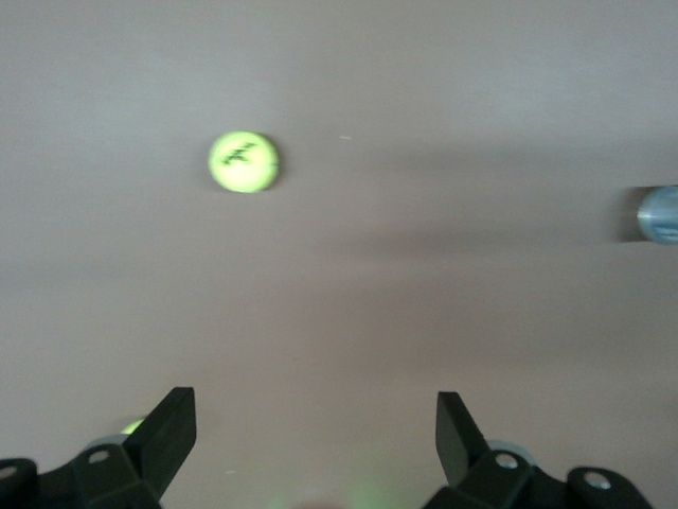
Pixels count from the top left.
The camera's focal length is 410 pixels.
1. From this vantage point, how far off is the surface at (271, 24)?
about 46.0 centimetres
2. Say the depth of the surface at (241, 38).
about 46.2 centimetres
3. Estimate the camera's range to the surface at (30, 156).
about 48.4 centimetres
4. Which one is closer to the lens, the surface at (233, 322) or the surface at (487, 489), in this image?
the surface at (487, 489)
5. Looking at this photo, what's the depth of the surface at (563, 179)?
about 53.3 centimetres
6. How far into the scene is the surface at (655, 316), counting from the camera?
about 60.2 centimetres
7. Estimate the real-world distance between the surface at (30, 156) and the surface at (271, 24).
about 32.5 centimetres
